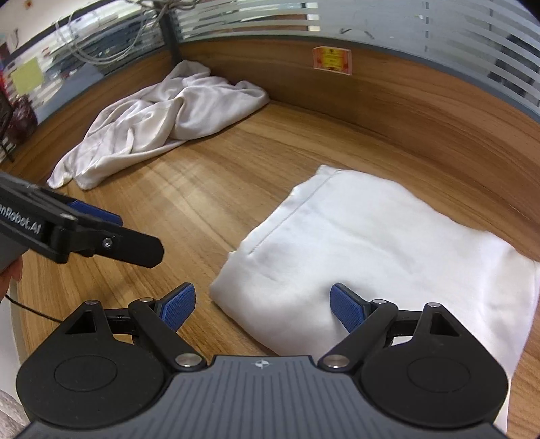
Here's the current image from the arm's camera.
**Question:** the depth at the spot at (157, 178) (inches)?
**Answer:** 14.2 inches.

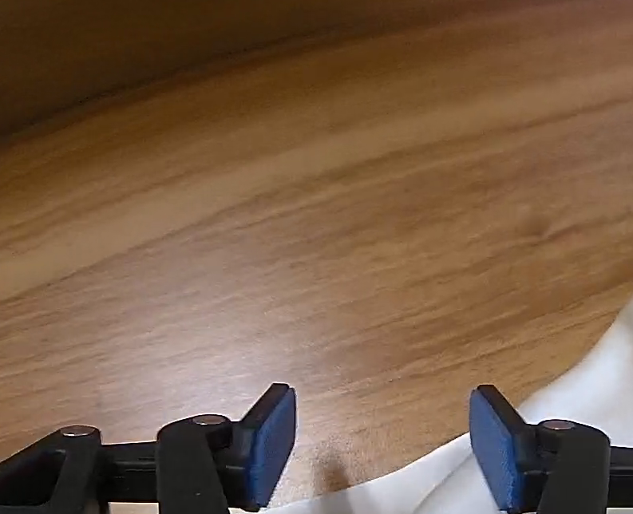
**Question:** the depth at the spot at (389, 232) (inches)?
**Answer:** 9.5 inches.

